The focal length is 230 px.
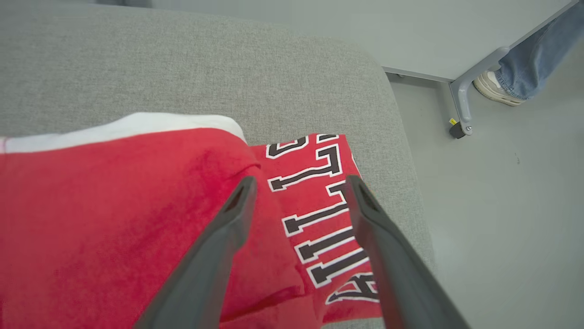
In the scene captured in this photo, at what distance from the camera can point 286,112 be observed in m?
0.201

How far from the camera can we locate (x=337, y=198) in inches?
6.23

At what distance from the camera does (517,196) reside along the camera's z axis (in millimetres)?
715

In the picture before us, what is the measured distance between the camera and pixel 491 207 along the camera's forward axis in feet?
2.224

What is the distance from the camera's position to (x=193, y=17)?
0.713ft

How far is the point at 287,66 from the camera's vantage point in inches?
8.81

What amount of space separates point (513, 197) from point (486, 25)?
547 millimetres

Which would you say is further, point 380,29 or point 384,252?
point 380,29

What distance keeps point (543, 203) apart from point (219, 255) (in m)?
1.103

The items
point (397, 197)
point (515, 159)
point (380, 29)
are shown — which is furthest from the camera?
point (515, 159)

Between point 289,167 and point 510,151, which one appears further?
point 510,151

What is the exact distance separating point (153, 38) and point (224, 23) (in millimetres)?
69

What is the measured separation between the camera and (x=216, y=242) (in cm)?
7.1

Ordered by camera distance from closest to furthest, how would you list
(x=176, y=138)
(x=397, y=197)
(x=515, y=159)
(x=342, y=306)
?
(x=176, y=138), (x=342, y=306), (x=397, y=197), (x=515, y=159)

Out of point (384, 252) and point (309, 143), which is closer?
point (384, 252)

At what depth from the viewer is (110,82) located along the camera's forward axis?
16.7cm

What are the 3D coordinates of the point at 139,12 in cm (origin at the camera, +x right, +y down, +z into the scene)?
(-14.2, -14.0, 20.2)

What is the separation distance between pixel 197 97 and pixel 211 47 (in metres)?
0.058

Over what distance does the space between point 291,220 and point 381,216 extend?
2.92 inches

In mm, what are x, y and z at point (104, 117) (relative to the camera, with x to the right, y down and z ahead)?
(-134, -32, 156)

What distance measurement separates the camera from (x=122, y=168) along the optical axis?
0.102m

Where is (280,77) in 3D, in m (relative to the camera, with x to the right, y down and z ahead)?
(-0.011, -0.082, 0.215)

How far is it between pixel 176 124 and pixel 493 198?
36.12 inches
